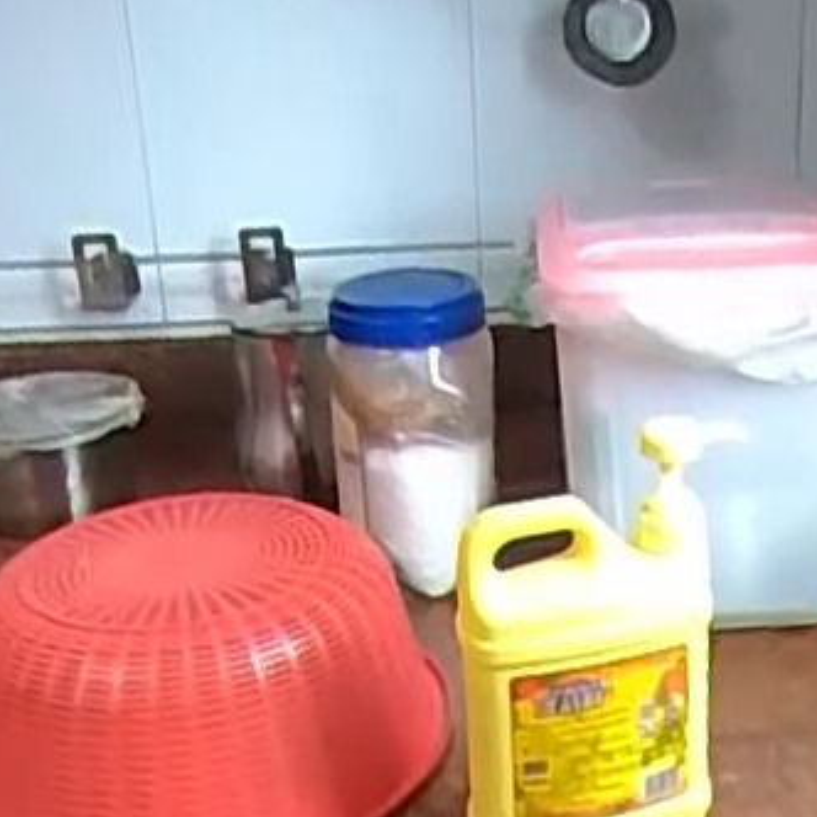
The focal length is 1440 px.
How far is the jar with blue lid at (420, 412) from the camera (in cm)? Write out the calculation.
Edge pixels: (416, 267), (426, 597)
True span ≈ 22.9 cm
Apparent span = √((426 - 416)² + (597 - 267)²) = 330 px
Depth = focal length · true span / apparent span = 1440 · 22.9 / 330 = 99.9 cm
